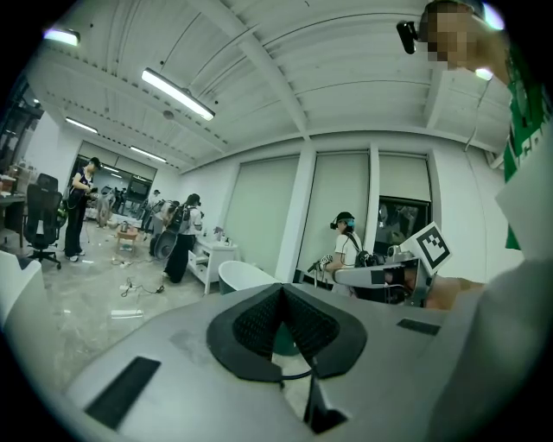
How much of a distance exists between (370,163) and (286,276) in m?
1.885

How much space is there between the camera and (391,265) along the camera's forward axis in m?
0.149

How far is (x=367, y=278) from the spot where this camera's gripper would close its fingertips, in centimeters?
13.3

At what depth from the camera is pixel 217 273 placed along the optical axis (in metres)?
1.892

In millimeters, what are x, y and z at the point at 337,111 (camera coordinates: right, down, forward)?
(783, -1474, 1365)

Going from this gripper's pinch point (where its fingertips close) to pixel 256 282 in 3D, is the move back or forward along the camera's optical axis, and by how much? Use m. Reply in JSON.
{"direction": "forward", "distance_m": 1.475}

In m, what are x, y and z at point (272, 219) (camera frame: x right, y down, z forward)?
(-0.110, -0.018, 2.128)

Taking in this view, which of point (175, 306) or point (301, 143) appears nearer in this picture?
point (175, 306)

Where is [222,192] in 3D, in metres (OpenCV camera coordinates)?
(-1.255, -0.618, 2.714)

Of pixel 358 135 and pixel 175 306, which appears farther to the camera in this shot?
pixel 358 135

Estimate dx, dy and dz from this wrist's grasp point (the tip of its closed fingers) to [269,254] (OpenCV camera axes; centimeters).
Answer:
(-16.9, 47.9, 191.3)

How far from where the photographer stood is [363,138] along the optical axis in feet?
4.605

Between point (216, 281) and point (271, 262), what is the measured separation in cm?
120.5

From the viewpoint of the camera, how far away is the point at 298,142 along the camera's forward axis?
1951mm

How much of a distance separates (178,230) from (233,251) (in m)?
0.965

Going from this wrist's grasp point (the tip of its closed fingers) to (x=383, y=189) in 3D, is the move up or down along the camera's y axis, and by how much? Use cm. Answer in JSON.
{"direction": "up", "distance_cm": 45.6}

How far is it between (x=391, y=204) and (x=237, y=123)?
272.7 centimetres

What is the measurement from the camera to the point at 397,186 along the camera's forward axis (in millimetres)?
1297

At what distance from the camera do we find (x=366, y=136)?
4.524ft

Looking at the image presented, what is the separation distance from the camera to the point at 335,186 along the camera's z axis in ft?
5.672

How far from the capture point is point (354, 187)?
1589 mm

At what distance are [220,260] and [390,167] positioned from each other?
9.328 ft

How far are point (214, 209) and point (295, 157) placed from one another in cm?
203.1

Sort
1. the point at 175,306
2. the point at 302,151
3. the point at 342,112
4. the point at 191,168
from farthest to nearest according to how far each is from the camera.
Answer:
the point at 191,168
the point at 302,151
the point at 342,112
the point at 175,306

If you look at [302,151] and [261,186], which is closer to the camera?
[302,151]

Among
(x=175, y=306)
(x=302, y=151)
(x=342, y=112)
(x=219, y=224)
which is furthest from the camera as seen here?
(x=219, y=224)

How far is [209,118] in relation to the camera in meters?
1.465
